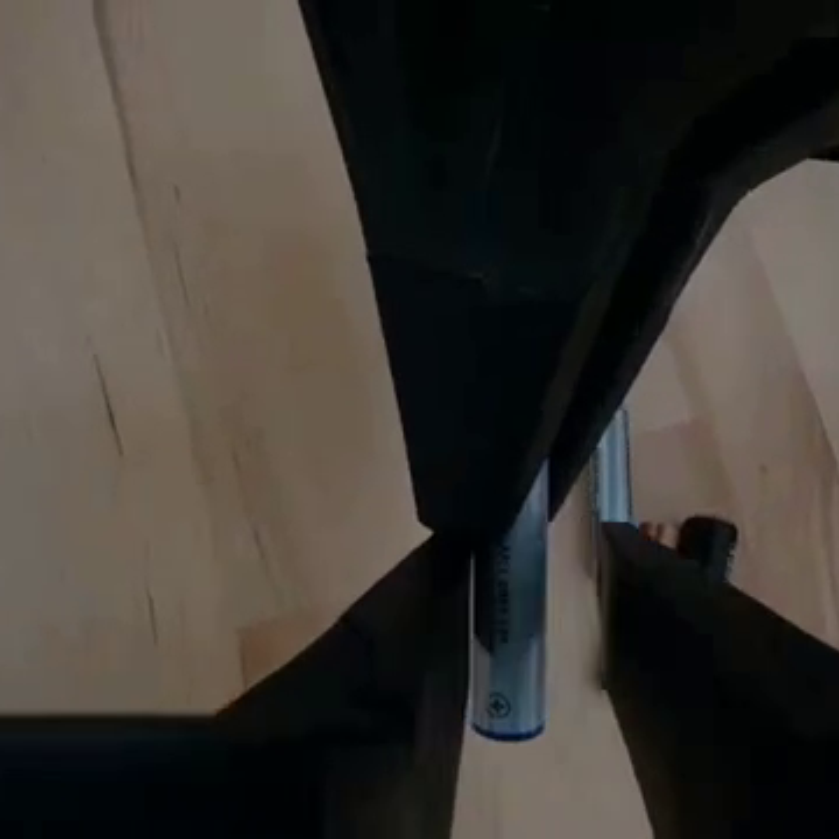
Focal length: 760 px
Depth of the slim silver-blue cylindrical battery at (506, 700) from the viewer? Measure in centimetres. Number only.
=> 10
